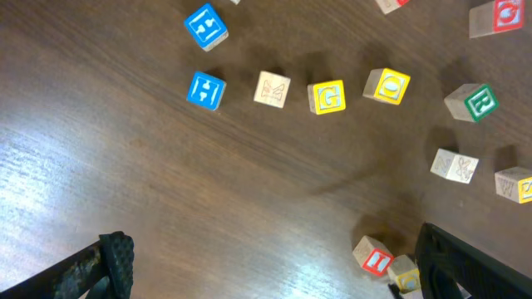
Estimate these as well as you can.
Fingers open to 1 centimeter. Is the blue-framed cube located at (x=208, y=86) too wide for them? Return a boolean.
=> true
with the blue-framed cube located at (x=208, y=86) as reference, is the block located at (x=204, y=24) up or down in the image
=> up
